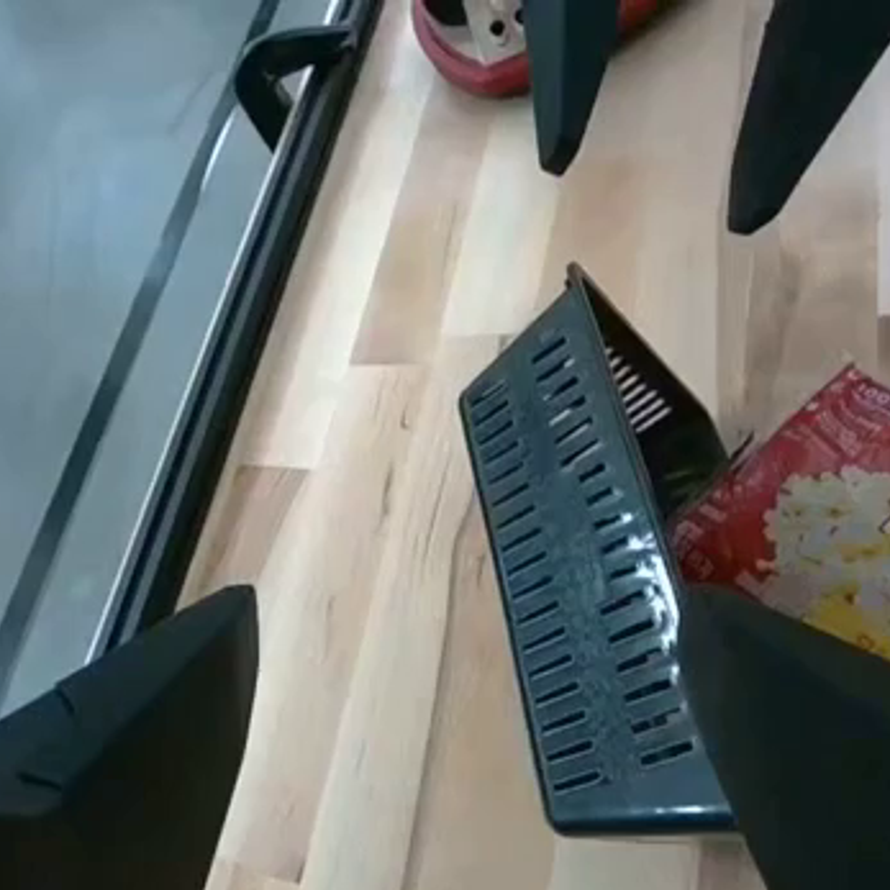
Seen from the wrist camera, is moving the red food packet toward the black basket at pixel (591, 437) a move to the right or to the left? Left
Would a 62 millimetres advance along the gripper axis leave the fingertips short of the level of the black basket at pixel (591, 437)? Yes
